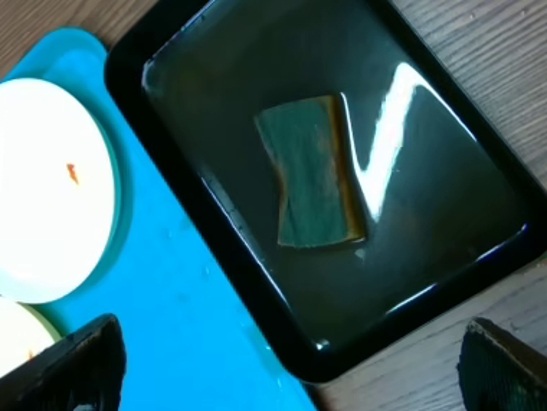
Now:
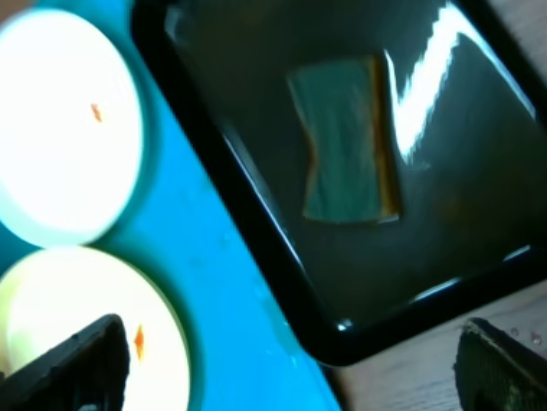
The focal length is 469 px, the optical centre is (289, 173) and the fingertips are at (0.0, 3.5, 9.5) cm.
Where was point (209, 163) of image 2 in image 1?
[186, 201]
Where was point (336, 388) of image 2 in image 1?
[320, 406]
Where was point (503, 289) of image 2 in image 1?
[460, 297]
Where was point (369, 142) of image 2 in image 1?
[332, 171]
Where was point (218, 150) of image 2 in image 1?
[194, 188]
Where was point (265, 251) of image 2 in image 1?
[244, 280]
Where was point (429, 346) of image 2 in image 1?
[404, 357]
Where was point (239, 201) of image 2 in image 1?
[216, 234]
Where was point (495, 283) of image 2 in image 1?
[455, 292]
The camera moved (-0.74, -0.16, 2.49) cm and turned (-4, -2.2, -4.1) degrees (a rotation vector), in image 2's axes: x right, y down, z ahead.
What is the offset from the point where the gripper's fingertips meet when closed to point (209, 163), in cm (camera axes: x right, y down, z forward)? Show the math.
Match in image 1: (186, 201)
Lens distortion: small
Corrected for the turn = (186, 201) rotated by (4, 2.2, 4.1) degrees = (204, 161)
Parallax in x = 204 - 209 = -5 px, too small to triangulate
Depth by eye ≈ 31.6 cm
Right of the camera = (x - centre x) · depth / focal length = (209 - 289) · 31.6 / 469 = -5.4 cm
Down from the camera = (y - centre y) · depth / focal length = (163 - 173) · 31.6 / 469 = -0.7 cm
Offset = (right, down, depth) - fingertips = (-5.4, -0.7, 31.6) - (0.0, 3.5, 9.5) = (-5.4, -4.2, 22.1) cm
Between the fingers? no
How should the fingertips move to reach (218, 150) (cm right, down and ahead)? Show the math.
Match in image 1: (194, 188)
Lens distortion: small
Corrected for the turn = (194, 188) rotated by (4, 2.2, 4.1) degrees = (213, 149)
Parallax in x = 213 - 218 = -5 px, too small to triangulate
Depth by eye ≈ 32.1 cm
Right of the camera = (x - centre x) · depth / focal length = (218 - 289) · 32.1 / 469 = -4.9 cm
Down from the camera = (y - centre y) · depth / focal length = (150 - 173) · 32.1 / 469 = -1.6 cm
Offset = (right, down, depth) - fingertips = (-4.9, -1.6, 32.1) - (0.0, 3.5, 9.5) = (-4.9, -5.1, 22.6) cm
Between the fingers? no
